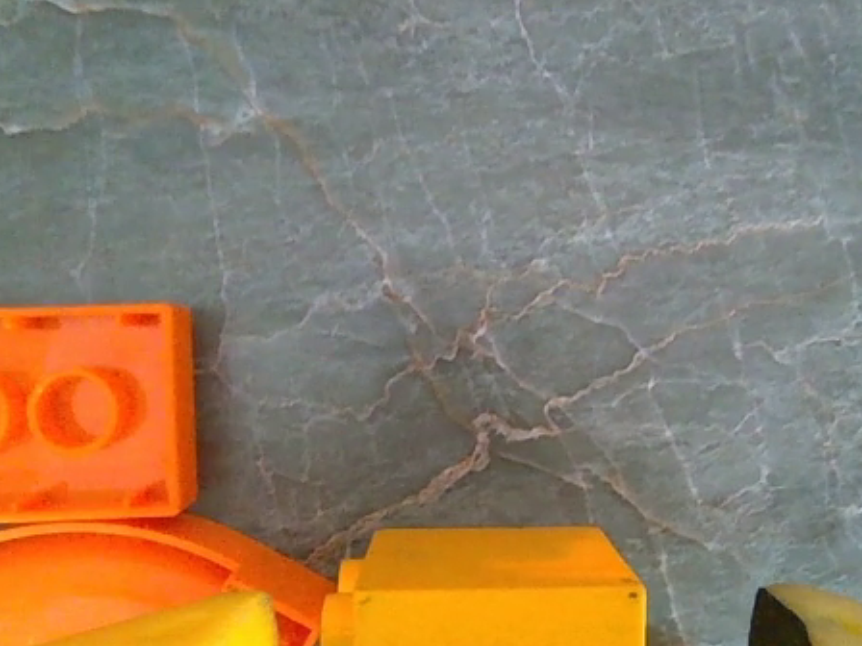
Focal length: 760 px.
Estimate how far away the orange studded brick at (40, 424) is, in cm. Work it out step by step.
Real span ≈ 3.1 cm
Edge pixels: (38, 309), (43, 520)
Span in pixels = √((43 - 38)² + (520 - 309)²) = 211 px
Distance from the camera = focal length × real span / span in pixels = 760 × 3.1 / 211 = 11.2 cm
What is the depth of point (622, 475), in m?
0.130
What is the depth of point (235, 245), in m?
0.125
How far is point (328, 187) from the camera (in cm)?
12.6
